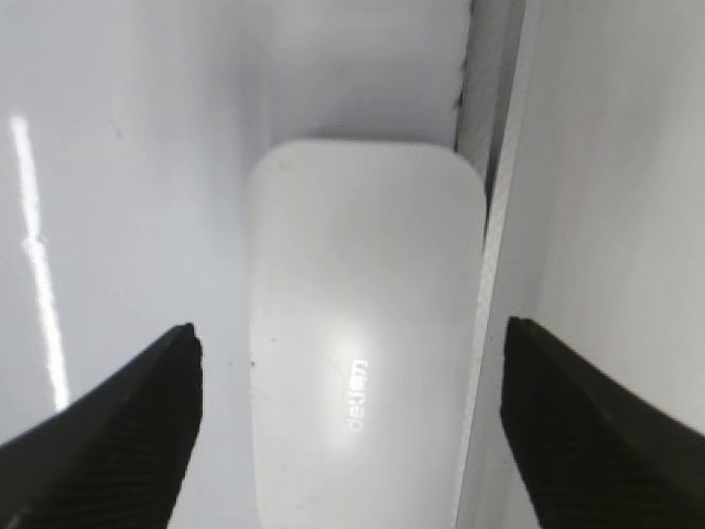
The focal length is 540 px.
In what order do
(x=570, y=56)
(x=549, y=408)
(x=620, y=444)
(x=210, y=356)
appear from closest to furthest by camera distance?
(x=620, y=444) → (x=549, y=408) → (x=570, y=56) → (x=210, y=356)

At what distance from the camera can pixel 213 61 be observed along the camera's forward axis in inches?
5.93

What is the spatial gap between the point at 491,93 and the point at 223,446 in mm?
153

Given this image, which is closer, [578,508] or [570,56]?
[578,508]

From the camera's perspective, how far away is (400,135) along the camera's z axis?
156 mm

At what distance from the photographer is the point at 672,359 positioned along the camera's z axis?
7.23 inches

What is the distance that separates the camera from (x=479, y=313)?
0.181 meters

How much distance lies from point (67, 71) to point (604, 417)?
6.19 inches

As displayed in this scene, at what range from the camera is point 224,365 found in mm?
187

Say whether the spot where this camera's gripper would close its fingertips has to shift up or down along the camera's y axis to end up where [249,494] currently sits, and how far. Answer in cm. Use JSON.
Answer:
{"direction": "down", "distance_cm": 6.9}

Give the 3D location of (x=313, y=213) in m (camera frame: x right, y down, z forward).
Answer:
(-0.012, -0.009, 0.160)

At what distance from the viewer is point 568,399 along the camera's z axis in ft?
0.294

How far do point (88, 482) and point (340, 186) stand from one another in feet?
0.334

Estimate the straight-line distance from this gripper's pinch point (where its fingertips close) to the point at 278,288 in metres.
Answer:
0.055

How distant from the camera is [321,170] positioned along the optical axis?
0.155 m

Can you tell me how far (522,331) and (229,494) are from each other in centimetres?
14.7

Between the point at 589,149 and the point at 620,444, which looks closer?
the point at 620,444

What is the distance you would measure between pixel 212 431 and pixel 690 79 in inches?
7.46

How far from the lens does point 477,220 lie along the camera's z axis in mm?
156

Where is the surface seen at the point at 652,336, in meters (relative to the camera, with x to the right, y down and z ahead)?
(0.099, 0.031, 0.181)

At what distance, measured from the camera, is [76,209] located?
0.554 ft

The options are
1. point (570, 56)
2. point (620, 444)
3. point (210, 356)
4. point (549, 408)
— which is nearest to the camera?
point (620, 444)

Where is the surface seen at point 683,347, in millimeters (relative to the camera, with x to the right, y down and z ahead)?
(109, 34, 182)

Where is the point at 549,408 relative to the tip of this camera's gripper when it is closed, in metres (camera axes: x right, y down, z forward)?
(0.036, 0.004, -0.024)

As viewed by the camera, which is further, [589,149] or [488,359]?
[488,359]

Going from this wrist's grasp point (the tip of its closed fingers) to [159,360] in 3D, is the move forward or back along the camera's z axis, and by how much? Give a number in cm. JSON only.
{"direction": "back", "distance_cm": 2.3}

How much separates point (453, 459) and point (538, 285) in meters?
0.067
